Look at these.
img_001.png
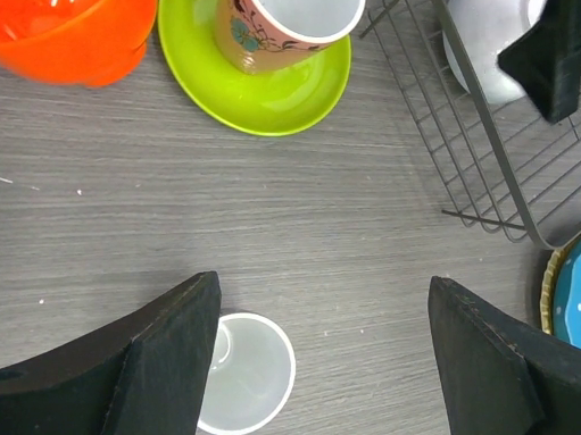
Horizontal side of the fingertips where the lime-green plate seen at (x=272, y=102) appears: left
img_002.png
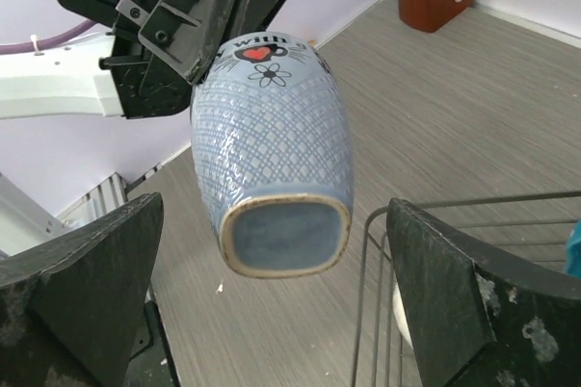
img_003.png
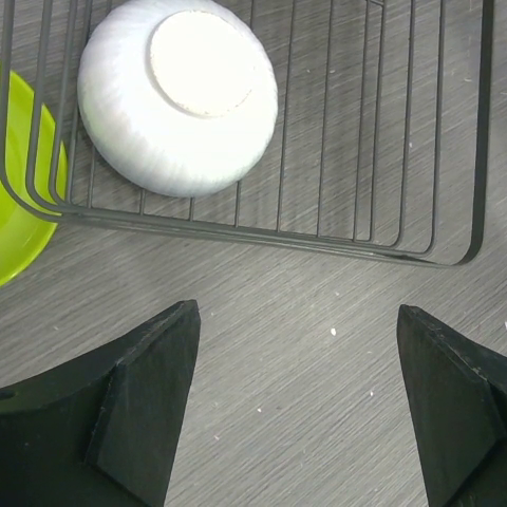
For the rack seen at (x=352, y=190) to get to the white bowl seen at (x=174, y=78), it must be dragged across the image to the left.
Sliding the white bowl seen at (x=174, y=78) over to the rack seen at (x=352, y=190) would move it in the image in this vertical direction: down.
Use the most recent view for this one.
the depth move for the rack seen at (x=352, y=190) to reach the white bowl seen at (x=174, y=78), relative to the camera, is closer
